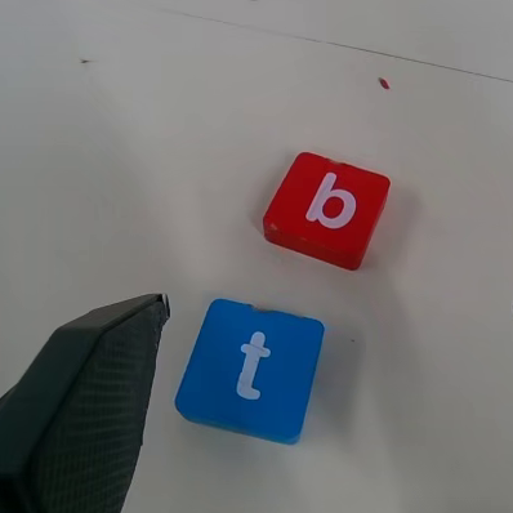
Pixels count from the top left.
Query: Assess: is the red block at 324,210 too wide for a finger spread of 0.8 inches? Write 1 for yes and 0 for no.
Result: 1
Query: To bring the red block at 324,210 over to the blue block at 253,362, does the robot need to move it down or up in the image?
Result: down
Query: Would the gripper, opening to 3 inches, be wide enough for the blue block at 253,362? Write 1 for yes and 0 for no.
Result: 1
